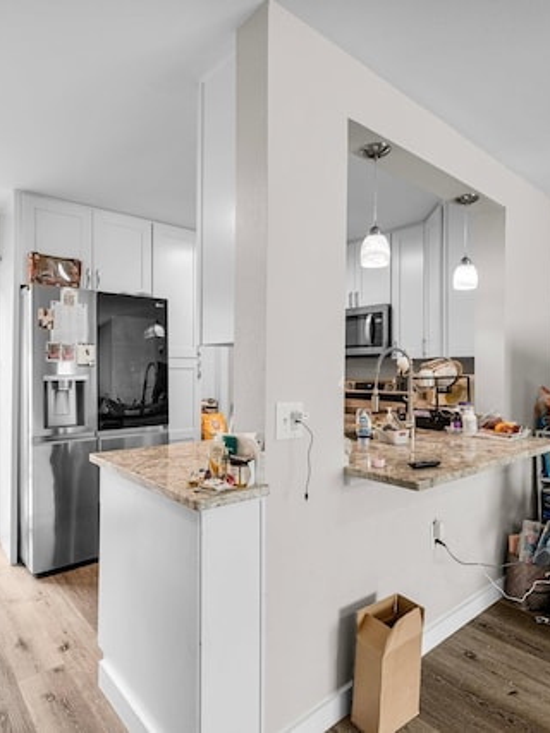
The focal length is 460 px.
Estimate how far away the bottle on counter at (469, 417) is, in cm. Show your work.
Opposite edges: (467, 402), (470, 435)
Actual span ≈ 17.3 cm
Span in the image = √((470 − 467)² + (435 − 402)²) = 33 px
Distance from the camera = focal length × actual span ÷ span in the image = 460 × 17.3 ÷ 33 = 241.2 cm
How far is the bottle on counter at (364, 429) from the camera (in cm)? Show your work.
Opposite edges: (363, 408), (363, 446)
Actual span ≈ 17.2 cm
Span in the image = 446 − 408 = 38 px
Distance from the camera = focal length × actual span ÷ span in the image = 460 × 17.2 ÷ 38 = 208.2 cm
